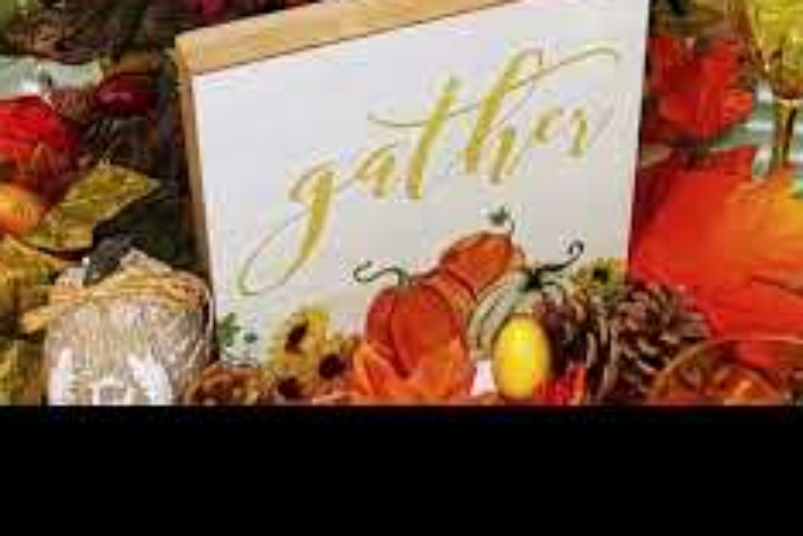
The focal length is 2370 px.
How far does the camera sit from the pine cone at (650, 335)? Roughly is fine. -> roughly 112 cm
please estimate depth for the spot at (39, 204)
Roughly is fine. -> roughly 120 cm
I need to know: is the spot at (307, 132) nearer the camera than the spot at (111, 15) is? -> yep
